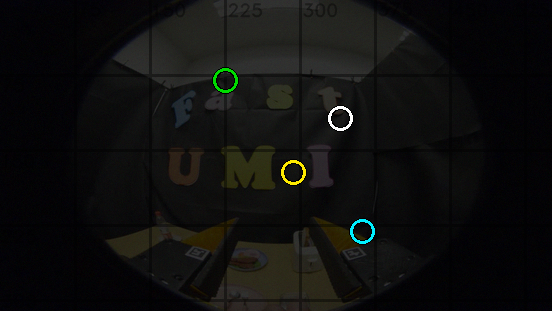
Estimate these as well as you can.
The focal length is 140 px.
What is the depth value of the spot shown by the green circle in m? 0.971m
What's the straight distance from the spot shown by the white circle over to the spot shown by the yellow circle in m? 0.563m
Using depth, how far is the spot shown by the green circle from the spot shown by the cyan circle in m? 1.796m
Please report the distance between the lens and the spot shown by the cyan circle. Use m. 0.749m
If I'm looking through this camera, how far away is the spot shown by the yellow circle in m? 0.838m
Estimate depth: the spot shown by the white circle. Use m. 0.910m
